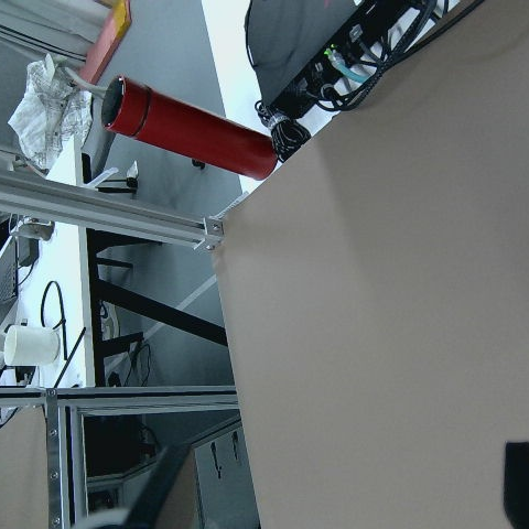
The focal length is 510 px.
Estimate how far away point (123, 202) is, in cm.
64.1
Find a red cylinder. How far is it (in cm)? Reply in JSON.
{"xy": [185, 126], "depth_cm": 62.4}
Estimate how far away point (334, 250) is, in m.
0.551
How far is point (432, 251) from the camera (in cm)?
46.1
